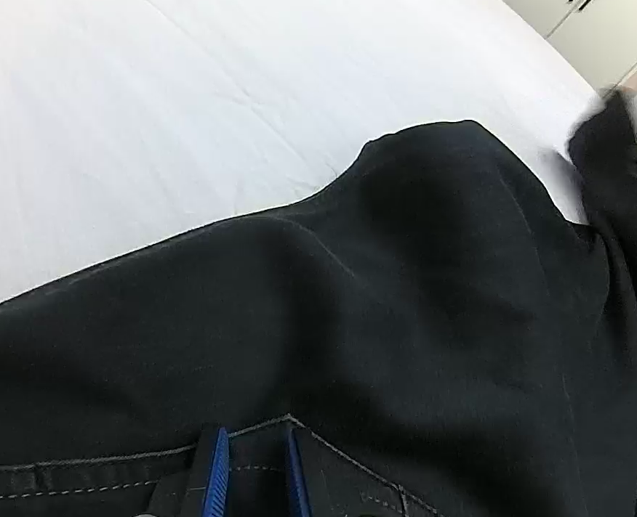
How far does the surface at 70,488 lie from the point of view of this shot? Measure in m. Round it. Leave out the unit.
0.09
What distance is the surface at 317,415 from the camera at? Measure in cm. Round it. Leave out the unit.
13
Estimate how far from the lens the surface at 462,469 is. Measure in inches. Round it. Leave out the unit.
5
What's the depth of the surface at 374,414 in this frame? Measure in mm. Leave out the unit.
127
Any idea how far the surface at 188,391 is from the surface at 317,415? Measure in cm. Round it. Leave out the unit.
4
